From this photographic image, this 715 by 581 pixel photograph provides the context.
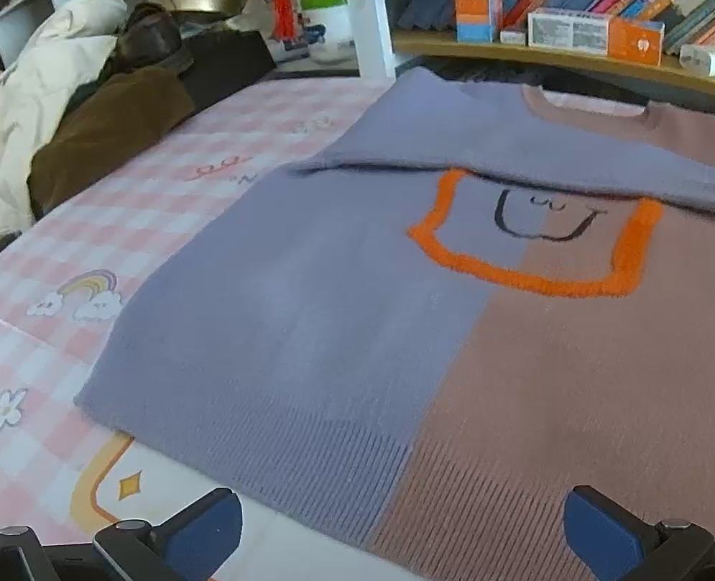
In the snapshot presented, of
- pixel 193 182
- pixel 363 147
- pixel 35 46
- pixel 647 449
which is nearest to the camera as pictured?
pixel 647 449

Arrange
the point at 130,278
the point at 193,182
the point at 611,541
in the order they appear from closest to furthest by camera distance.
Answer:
the point at 611,541 → the point at 130,278 → the point at 193,182

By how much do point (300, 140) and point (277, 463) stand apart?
0.354 meters

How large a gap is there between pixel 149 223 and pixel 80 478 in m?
0.242

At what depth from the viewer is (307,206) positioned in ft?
1.170

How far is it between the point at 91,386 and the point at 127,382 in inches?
1.03

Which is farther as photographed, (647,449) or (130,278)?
(130,278)

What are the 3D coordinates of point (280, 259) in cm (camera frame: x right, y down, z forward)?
(-4.5, -1.9, 31.0)

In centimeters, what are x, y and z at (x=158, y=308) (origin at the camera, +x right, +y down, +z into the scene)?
(-11.3, 0.8, 29.0)

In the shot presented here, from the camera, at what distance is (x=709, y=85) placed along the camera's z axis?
429mm

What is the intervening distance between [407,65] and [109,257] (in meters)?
0.438

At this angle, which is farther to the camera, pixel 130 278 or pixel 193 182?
pixel 193 182

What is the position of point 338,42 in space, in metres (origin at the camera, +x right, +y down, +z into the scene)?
(-0.031, -0.344, 0.686)

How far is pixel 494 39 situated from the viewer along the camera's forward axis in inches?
21.76

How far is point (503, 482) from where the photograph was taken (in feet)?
0.580

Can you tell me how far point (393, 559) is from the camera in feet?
0.550

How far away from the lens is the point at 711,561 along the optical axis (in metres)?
0.070

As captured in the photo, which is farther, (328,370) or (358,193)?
(358,193)

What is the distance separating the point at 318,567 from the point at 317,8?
0.696 meters

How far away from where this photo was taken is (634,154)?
1.146 ft

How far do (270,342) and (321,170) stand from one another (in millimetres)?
188

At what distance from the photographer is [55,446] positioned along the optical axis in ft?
0.794

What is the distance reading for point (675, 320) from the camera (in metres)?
0.223
